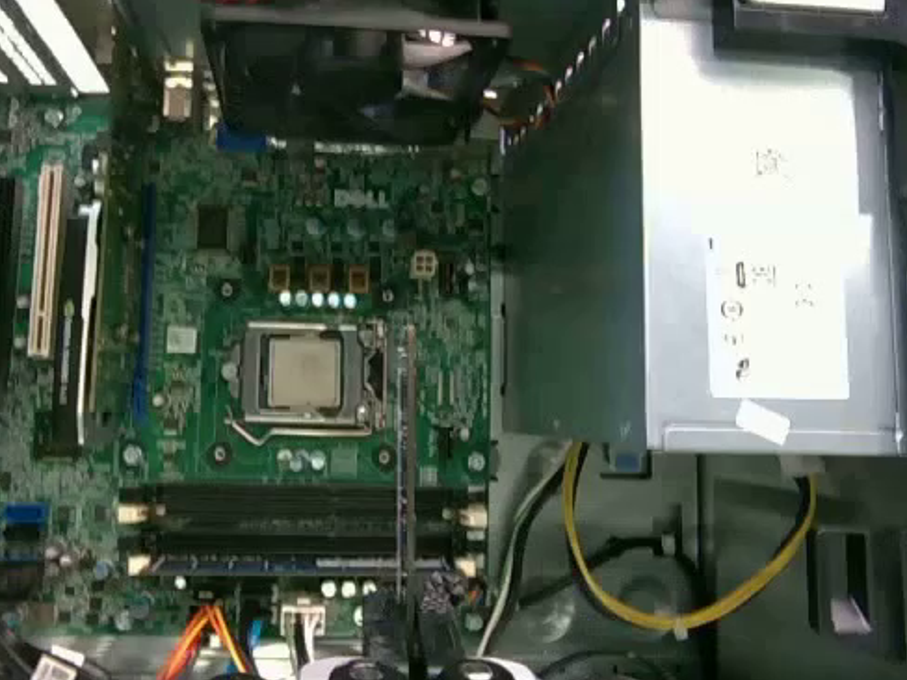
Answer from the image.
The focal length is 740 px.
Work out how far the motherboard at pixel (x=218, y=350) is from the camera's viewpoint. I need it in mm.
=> Approximately 348 millimetres
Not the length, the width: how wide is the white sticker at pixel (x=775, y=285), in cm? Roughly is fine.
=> Approximately 4 centimetres
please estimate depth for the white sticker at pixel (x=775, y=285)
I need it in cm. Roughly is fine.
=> Approximately 22 centimetres
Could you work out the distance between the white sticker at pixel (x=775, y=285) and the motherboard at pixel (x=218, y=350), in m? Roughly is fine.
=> Approximately 0.23 metres
